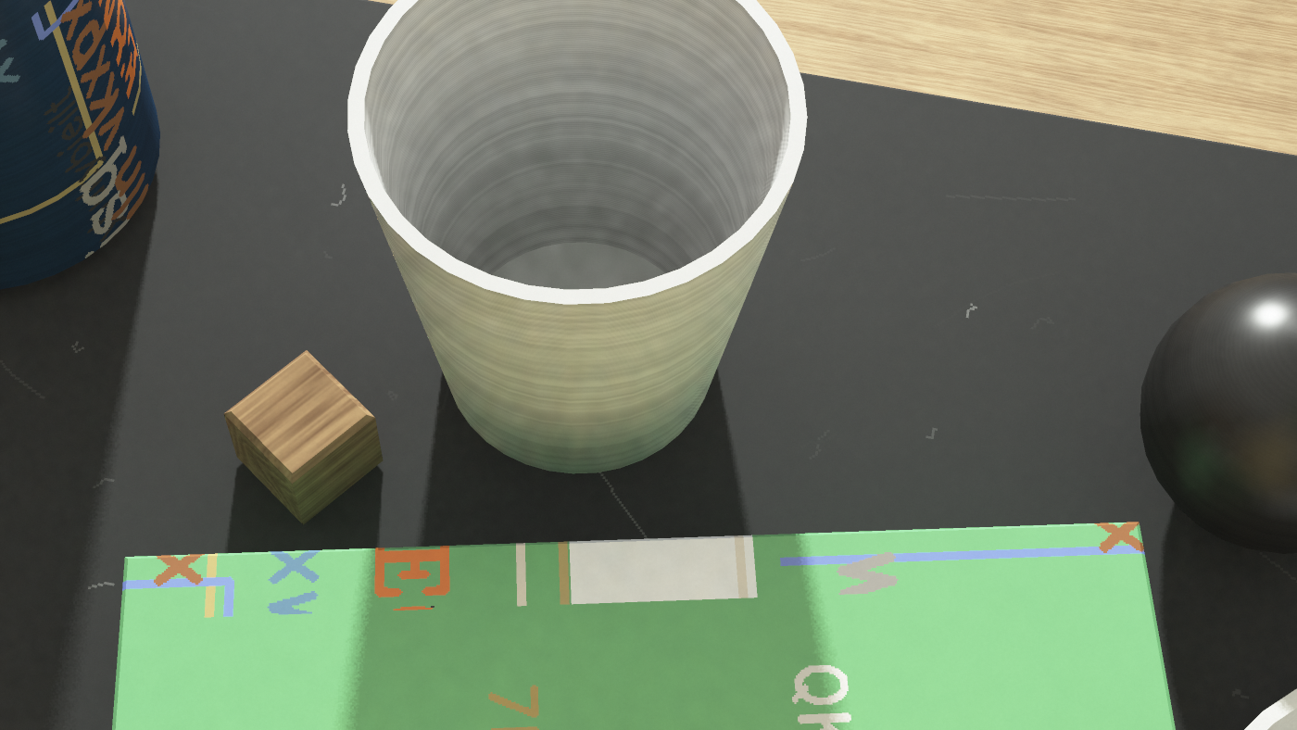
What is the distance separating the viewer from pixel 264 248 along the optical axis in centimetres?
48.9

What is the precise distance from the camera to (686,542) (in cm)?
41.7

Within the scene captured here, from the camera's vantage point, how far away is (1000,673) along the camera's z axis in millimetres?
405

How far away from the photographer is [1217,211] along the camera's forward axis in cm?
50.0

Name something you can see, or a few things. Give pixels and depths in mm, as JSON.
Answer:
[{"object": "block", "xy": [304, 436], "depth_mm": 441}]

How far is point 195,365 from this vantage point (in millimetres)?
474

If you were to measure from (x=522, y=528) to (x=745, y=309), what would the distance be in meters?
0.072

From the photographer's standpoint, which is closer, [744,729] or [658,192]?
[744,729]

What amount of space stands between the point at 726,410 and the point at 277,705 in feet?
0.405

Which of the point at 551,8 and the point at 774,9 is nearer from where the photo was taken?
the point at 551,8

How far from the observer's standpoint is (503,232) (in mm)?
476

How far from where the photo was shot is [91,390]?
0.470 metres

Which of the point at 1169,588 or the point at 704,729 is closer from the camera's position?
the point at 704,729

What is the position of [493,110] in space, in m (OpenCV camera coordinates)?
(-0.032, -0.052, 0.446)

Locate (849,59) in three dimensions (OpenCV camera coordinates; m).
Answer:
(0.142, -0.215, 1.534)

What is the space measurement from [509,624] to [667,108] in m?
0.112

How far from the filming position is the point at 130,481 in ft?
1.508
